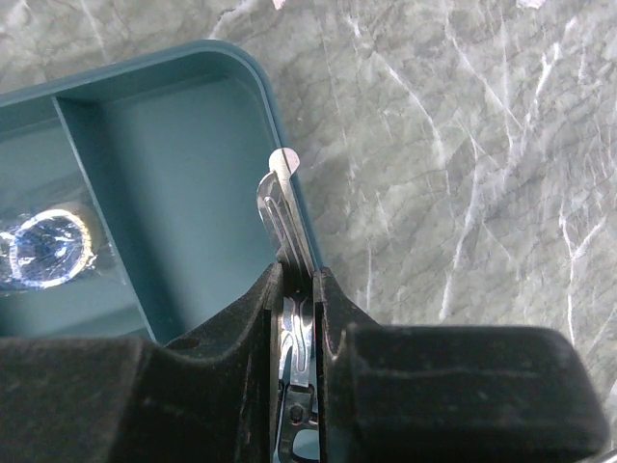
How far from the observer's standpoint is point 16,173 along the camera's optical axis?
0.16 meters

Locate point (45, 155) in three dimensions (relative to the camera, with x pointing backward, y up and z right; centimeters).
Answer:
(-16.4, 3.2, -11.8)

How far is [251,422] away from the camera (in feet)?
0.22

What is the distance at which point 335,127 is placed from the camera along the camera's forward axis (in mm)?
181

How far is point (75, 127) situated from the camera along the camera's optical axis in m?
0.15

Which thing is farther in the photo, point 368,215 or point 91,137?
point 368,215

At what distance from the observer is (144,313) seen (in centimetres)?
16.6

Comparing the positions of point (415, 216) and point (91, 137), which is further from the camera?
point (415, 216)

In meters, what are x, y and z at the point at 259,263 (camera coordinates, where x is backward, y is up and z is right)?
(-0.184, -0.017, -0.027)

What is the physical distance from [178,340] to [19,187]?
0.14 m

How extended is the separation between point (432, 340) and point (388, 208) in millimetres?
161

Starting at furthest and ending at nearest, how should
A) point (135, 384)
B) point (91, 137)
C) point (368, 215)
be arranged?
point (368, 215) > point (91, 137) > point (135, 384)

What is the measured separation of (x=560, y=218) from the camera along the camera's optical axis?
0.21 m

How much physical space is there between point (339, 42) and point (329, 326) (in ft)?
0.47

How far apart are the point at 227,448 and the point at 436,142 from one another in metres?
0.17

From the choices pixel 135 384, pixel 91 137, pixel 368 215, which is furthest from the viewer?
pixel 368 215

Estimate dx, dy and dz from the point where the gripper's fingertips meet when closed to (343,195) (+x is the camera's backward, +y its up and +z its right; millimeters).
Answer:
(-37, 33, 17)

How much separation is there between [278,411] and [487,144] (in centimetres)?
16.2

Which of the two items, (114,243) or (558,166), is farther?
(558,166)

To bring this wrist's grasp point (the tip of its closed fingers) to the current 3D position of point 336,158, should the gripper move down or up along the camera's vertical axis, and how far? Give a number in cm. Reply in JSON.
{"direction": "up", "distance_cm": 5.1}

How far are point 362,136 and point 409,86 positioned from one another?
0.03 m

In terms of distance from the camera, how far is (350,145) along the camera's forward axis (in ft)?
0.60

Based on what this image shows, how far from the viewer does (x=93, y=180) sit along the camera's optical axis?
155 mm

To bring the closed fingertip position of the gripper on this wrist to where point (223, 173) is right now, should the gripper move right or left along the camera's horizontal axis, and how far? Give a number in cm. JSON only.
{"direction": "left", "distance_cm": 4.0}

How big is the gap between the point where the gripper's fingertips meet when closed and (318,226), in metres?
0.04

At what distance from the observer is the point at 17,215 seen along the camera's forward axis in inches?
6.46

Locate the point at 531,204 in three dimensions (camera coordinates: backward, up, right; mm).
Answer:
(-203, 13, 117)
